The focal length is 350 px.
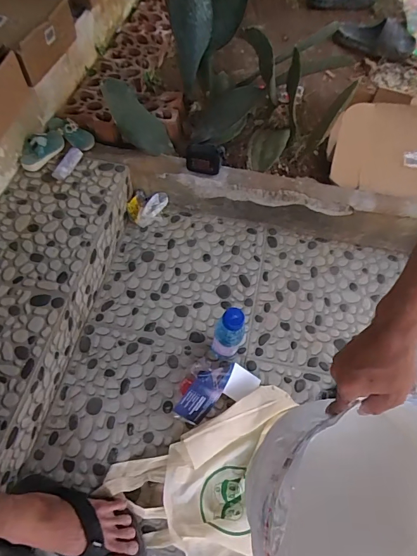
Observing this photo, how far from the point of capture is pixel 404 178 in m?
1.031

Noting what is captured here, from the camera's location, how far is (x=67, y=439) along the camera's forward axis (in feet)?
2.578

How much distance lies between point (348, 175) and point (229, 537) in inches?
37.83

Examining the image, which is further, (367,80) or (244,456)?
(367,80)

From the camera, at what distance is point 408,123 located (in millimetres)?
1041

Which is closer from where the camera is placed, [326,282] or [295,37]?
[326,282]

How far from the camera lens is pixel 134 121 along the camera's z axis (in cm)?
100.2

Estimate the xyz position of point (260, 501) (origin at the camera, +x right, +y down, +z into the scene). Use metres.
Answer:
(0.062, 0.266, 0.421)

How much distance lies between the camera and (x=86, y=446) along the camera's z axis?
2.569 feet

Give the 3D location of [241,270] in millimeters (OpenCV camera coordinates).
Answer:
(96, -23, 1023)

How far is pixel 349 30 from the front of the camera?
4.749ft

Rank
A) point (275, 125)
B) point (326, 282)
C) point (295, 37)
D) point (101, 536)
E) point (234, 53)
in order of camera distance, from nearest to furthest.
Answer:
point (101, 536) < point (326, 282) < point (275, 125) < point (234, 53) < point (295, 37)

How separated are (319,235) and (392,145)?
0.336 m

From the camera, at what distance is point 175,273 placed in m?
1.009

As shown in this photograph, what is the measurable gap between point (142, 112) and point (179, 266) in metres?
0.460

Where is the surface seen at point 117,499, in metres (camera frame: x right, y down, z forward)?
(-0.187, 0.455, 0.726)

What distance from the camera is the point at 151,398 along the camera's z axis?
2.729ft

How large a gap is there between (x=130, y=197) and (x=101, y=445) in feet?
2.252

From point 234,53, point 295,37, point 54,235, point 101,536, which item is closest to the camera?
point 101,536

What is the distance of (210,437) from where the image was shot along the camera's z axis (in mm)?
737

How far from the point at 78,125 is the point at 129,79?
288 mm

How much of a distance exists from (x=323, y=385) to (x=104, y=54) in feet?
4.458

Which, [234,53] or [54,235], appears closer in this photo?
[54,235]
